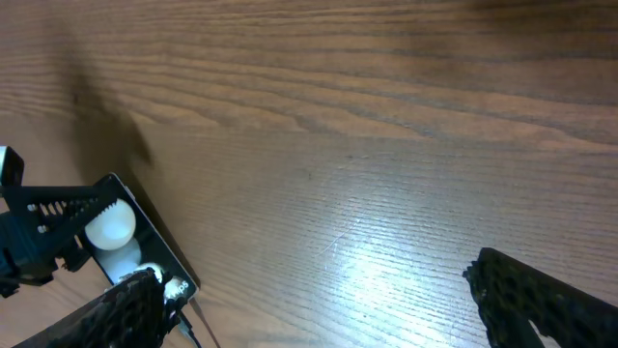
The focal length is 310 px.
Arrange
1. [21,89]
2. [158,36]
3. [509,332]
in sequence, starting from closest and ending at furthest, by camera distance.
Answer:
[509,332] → [158,36] → [21,89]

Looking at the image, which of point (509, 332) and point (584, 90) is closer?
point (509, 332)

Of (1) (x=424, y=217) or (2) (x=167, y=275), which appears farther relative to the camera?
(2) (x=167, y=275)

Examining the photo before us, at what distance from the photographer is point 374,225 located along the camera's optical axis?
9.51 inches

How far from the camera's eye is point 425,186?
222 millimetres

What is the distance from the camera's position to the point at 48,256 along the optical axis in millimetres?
260

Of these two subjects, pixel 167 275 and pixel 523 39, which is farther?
pixel 167 275

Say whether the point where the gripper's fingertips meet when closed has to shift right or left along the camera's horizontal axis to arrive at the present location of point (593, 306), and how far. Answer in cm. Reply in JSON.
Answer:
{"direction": "right", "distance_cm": 5.5}

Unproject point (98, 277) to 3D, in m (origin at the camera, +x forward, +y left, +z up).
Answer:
(0.412, 0.276, -0.140)

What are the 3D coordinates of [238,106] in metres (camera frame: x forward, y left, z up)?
(0.282, 0.061, 0.059)

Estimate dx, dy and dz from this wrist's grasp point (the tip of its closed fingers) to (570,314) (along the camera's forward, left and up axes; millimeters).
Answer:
(-34, -52, 7)

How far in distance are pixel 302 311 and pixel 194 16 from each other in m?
0.29

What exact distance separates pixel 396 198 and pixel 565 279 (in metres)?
0.11

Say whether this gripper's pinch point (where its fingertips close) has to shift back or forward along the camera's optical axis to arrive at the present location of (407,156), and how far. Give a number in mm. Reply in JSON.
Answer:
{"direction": "forward", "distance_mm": 130}

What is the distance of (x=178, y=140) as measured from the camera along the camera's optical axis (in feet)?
1.04

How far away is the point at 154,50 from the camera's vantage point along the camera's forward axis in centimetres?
31.7

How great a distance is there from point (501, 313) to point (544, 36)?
18.4cm

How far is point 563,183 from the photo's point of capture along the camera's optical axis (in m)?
0.19

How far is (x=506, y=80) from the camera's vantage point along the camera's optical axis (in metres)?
0.19

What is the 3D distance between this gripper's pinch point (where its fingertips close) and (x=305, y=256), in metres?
0.18

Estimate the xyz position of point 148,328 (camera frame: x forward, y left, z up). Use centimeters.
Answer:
(8.9, 4.5, -4.4)

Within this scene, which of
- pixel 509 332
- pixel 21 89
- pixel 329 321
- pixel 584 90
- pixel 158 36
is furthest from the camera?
pixel 21 89

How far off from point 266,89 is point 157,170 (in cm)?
15.9

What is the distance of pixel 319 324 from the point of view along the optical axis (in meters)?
0.27

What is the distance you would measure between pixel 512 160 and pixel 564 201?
3.7 cm

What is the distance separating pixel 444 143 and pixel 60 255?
38.9 centimetres

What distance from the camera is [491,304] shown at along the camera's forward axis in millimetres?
77
